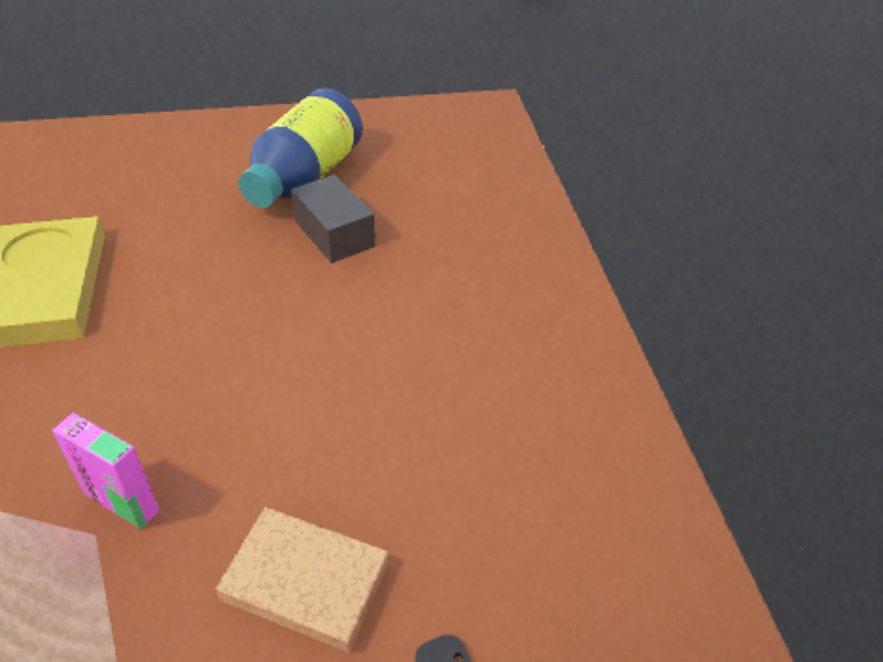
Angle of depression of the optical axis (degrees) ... 45
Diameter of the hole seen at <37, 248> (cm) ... 5
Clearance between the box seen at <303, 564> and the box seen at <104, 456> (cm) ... 5
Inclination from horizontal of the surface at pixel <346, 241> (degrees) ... 90
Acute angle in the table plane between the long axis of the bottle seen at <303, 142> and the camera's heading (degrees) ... 22
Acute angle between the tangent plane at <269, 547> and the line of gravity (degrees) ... 90
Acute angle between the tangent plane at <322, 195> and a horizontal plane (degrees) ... 0
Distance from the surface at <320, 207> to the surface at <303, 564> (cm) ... 26
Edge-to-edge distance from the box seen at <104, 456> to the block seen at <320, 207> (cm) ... 21
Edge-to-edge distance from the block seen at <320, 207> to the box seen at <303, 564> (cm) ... 21
